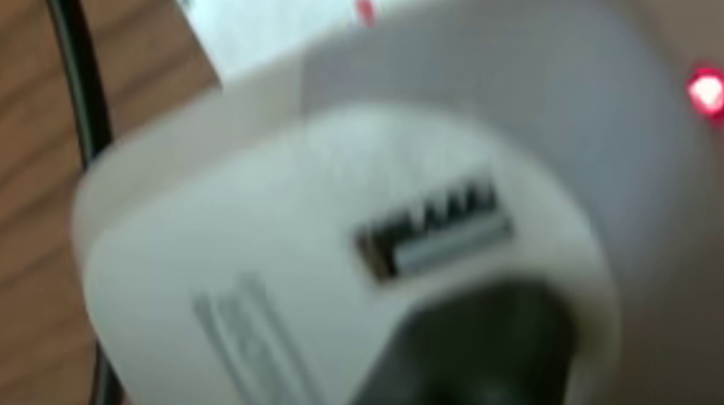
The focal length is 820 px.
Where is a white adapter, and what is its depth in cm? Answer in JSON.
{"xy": [477, 145], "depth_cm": 6.6}
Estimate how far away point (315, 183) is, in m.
0.073
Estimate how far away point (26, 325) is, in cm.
17.5
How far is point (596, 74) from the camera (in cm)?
6.5
